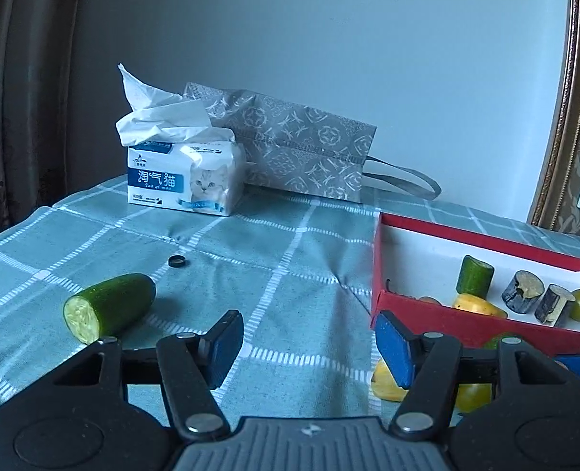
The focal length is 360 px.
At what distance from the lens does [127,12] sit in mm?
748

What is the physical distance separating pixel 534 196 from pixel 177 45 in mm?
916

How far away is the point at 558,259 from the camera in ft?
1.22

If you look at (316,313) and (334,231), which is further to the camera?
(334,231)

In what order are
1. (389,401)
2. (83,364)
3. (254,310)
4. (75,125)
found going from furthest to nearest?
(75,125) > (254,310) > (389,401) > (83,364)

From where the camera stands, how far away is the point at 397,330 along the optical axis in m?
0.12

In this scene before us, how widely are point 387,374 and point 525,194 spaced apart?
73.1 centimetres

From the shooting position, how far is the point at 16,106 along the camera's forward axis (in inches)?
23.97

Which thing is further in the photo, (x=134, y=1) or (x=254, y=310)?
(x=134, y=1)

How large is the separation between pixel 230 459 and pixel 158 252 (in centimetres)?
28.2

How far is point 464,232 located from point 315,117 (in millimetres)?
256

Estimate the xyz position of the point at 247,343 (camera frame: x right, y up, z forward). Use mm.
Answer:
(-28, -71, 228)

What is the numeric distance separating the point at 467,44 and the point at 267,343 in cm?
77.0

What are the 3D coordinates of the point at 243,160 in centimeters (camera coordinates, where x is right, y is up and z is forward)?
(-6.0, 9.6, 45.1)

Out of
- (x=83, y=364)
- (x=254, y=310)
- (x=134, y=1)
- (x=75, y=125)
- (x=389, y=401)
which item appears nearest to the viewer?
(x=83, y=364)

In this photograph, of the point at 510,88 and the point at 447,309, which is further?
the point at 510,88

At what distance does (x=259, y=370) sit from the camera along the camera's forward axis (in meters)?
0.20

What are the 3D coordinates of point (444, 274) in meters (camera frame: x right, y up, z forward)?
(0.162, -0.041, 0.351)

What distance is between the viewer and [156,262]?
29.5cm

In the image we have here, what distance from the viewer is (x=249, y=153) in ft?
1.65

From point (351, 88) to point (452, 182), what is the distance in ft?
1.04

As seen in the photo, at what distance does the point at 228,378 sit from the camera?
0.20 meters

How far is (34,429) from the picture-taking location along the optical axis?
0.05 metres
